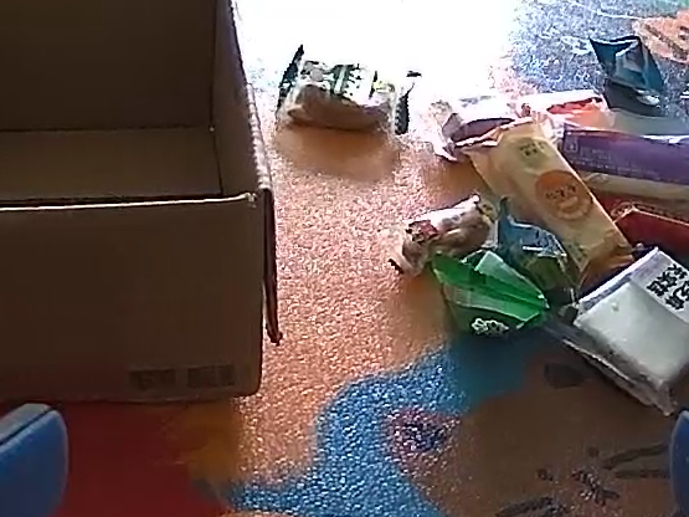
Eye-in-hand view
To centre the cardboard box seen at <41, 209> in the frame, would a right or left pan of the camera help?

left

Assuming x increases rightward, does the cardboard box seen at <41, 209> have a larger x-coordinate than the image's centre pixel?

no

